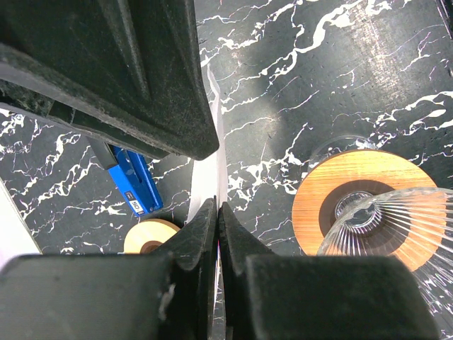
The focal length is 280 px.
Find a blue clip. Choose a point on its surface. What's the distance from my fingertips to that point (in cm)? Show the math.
Where the fingertips would meet: pixel (217, 207), depth ~ 14.9 cm
Blue clip: pixel (135, 187), depth ~ 38.9 cm
Forward = object depth - fingertip depth = 38.9 - 14.9 = 24.0 cm
Right of the fingertips ~ -11.8 cm
Down from the fingertips ~ 0.3 cm
Straight-line distance = sqrt(forward**2 + right**2 + down**2) = sqrt(24.0**2 + (-11.8)**2 + 0.3**2) = 26.7 cm
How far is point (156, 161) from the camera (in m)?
0.408
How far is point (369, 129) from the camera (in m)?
0.312
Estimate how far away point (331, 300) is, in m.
0.030
